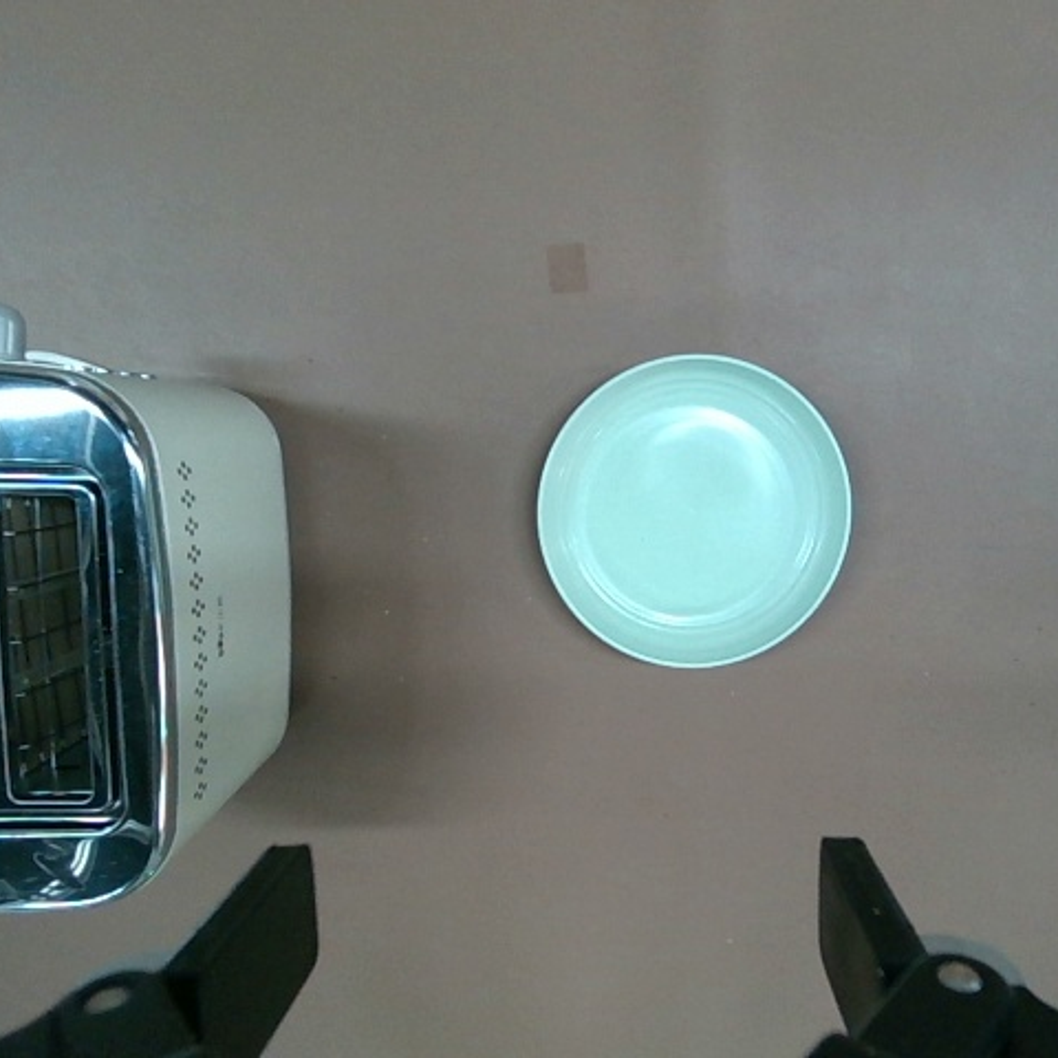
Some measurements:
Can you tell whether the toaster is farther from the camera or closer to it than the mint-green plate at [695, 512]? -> closer
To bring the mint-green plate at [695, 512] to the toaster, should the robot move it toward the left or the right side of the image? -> left
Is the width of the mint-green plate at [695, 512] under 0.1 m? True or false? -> false
